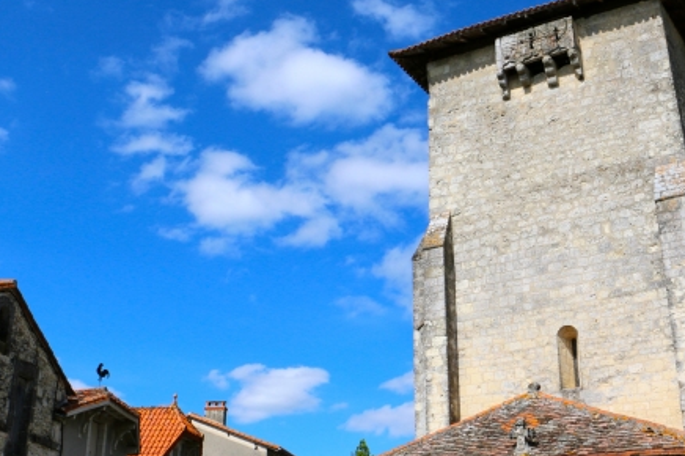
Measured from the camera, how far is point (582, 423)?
12069 mm

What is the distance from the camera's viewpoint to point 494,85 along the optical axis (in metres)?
18.3

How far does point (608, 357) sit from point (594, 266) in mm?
1694

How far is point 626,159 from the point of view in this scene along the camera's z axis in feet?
53.2

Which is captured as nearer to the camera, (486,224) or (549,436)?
(549,436)

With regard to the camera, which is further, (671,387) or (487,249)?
(487,249)

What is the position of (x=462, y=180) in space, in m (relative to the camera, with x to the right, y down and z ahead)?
(2.53, -1.01, 17.98)

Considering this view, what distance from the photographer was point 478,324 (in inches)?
659

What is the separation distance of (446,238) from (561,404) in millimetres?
5224

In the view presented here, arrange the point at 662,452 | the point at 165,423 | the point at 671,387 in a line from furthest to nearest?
1. the point at 165,423
2. the point at 671,387
3. the point at 662,452

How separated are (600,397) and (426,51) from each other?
27.7 ft

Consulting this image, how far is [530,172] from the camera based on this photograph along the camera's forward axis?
17.2 m

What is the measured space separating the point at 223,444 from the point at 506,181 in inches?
617

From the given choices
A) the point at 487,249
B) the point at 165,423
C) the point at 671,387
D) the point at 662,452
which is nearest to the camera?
the point at 662,452

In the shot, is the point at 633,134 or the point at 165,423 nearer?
the point at 633,134

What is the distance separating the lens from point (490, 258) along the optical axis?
17.0 m

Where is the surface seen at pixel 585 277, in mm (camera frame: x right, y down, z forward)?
(4507, 912, 15883)

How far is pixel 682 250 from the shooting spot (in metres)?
14.7

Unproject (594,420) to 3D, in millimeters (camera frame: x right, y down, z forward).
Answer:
(3548, 2694, 12145)

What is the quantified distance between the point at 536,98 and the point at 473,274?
394cm

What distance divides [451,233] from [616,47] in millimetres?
5040

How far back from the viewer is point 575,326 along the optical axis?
15.7 metres

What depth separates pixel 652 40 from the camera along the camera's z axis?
16632 millimetres
